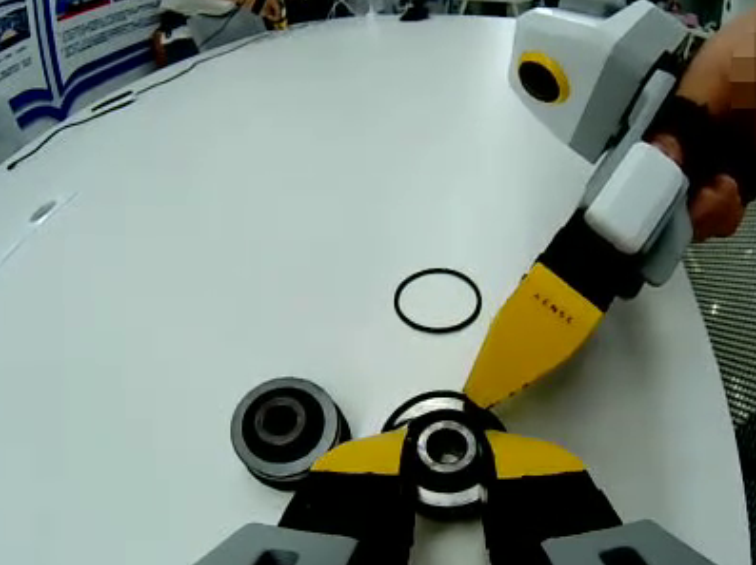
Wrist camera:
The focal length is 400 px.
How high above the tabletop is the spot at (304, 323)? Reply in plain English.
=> Measured up from the tabletop, the spot at (304, 323) is at 0.000 meters.
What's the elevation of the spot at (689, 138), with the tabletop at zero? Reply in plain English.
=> Measured up from the tabletop, the spot at (689, 138) is at 0.102 meters.
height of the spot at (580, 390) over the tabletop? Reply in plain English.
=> Measured up from the tabletop, the spot at (580, 390) is at 0.000 meters.
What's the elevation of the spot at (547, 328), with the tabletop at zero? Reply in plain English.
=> Measured up from the tabletop, the spot at (547, 328) is at 0.056 meters.
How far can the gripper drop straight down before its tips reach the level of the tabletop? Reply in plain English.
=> To bring its tips level with the tabletop, the hand must descend 0.027 meters.
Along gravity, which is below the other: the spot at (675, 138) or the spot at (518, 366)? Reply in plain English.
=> Of the spot at (675, 138) and the spot at (518, 366), the spot at (518, 366) is lower.
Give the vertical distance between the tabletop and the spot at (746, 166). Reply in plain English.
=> Measured up from the tabletop, the spot at (746, 166) is at 0.085 meters.
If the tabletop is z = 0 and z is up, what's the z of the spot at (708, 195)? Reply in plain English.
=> Relative to the tabletop, the height of the spot at (708, 195) is 0.076 meters.
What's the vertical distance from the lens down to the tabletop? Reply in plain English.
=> The camera is 0.145 meters above the tabletop.
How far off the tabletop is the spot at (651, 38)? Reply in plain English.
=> Measured up from the tabletop, the spot at (651, 38) is at 0.131 meters.
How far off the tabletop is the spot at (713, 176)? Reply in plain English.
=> The spot at (713, 176) is 0.082 meters above the tabletop.
